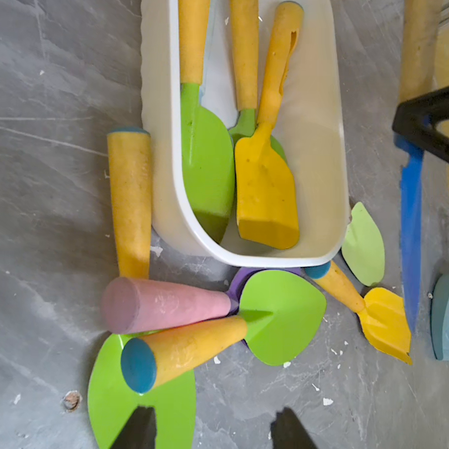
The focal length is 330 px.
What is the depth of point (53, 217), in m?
0.195
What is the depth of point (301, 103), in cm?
30.2
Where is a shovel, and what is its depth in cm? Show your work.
Location: (266, 216)
Opposite edges: (266, 244), (270, 39)
Size in the image = √((270 − 266)² + (244 − 39)²) = 205 px
Physical size ≈ 17.0 cm
Distance = focal length × physical size ÷ size in the image = 330 × 17.0 ÷ 205 = 27.4 cm
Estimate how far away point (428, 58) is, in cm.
18.7
